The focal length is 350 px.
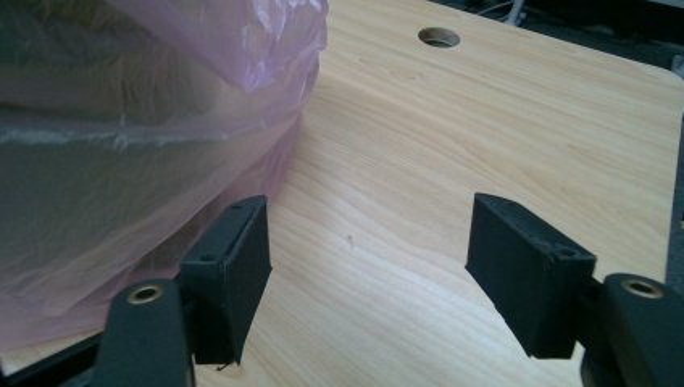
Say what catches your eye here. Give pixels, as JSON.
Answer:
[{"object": "purple bag", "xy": [121, 162]}]

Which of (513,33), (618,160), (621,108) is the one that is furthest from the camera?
(513,33)

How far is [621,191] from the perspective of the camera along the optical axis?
0.27m

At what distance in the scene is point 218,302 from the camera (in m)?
0.07

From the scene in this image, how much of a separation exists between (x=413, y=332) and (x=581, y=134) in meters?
0.24

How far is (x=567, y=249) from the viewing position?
70 mm

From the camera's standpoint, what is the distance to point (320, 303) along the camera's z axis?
208 mm

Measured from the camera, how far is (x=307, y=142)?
0.29 metres

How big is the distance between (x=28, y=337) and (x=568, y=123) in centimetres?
42.3

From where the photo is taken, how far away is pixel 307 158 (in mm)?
281

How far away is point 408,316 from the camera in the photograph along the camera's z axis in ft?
0.67

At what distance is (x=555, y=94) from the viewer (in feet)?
1.14

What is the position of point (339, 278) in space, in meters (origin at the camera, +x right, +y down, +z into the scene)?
(-0.001, 0.053, 0.218)

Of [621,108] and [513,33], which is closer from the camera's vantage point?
[621,108]

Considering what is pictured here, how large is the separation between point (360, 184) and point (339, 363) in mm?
127

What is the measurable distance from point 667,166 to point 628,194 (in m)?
0.06

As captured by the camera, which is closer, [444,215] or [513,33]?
[444,215]

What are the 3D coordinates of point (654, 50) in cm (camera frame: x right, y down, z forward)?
(150.6, -68.7, 168.0)
